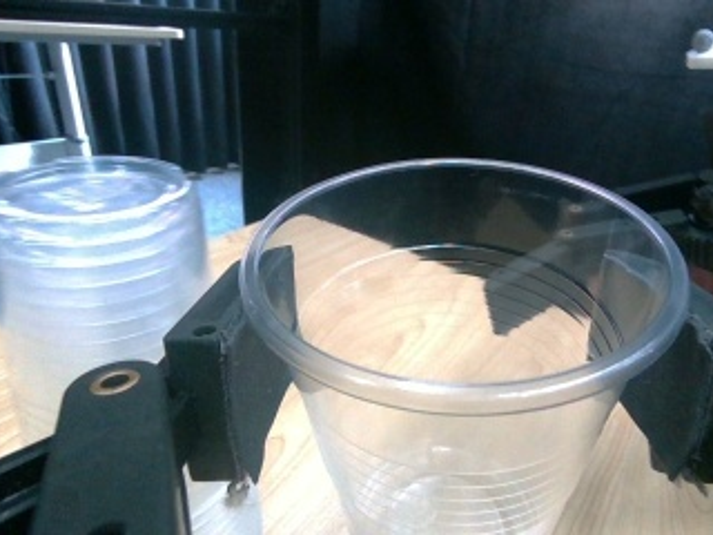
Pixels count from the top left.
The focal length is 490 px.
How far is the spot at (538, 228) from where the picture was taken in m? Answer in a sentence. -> From the lens, the spot at (538, 228) is about 0.11m away.
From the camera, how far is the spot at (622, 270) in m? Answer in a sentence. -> The spot at (622, 270) is at a depth of 0.09m.
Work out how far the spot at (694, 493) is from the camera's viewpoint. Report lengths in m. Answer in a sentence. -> The camera is separated from the spot at (694, 493) by 0.27m.
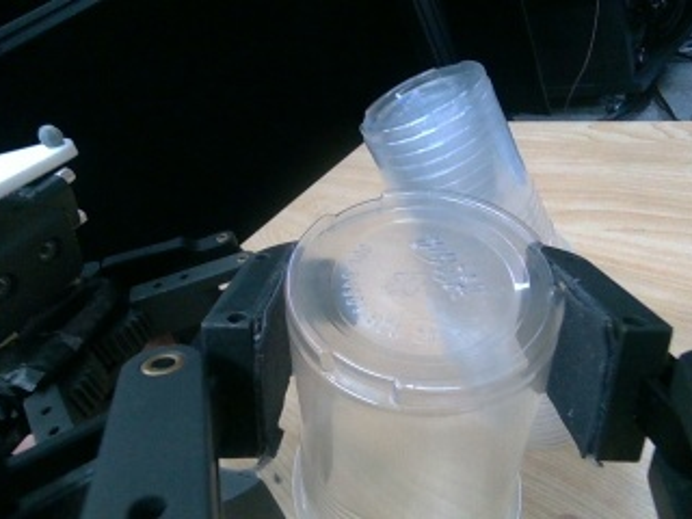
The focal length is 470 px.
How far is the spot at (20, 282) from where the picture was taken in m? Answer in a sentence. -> From the lens, the spot at (20, 282) is about 0.15m away.
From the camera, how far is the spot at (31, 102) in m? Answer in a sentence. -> The spot at (31, 102) is at a depth of 0.92m.
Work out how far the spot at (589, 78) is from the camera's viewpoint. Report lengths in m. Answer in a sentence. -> The camera is separated from the spot at (589, 78) by 1.49m.
